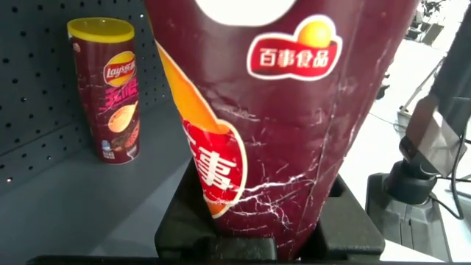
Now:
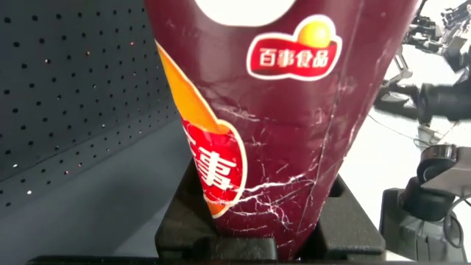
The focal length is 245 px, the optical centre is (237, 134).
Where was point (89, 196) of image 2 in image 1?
[75, 181]
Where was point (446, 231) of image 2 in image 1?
[427, 213]
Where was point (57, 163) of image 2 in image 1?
[39, 147]
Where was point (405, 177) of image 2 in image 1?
[388, 161]
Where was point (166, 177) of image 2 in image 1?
[155, 162]
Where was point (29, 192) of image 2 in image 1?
[8, 180]
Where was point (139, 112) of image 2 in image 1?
hidden
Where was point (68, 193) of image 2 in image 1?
[52, 179]
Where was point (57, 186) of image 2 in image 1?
[40, 172]
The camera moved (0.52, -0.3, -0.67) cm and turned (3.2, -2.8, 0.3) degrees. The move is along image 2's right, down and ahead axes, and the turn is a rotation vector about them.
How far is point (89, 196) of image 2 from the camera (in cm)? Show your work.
Same point in image 1: (75, 181)
Lens distortion: small
With the camera's turn undone = (75, 181) rotated by (-3.2, 2.8, -0.3) degrees = (90, 195)
Parallax in x = 90 - 89 = 1 px, too small to triangulate
Depth ≈ 35.6 cm
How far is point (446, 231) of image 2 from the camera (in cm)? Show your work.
Same point in image 1: (427, 213)
Lens distortion: small
With the camera's turn undone = (427, 213) rotated by (-3.2, 2.8, -0.3) degrees = (452, 231)
Parallax in x = 452 - 446 = 6 px, too small to triangulate
Depth ≈ 41.1 cm
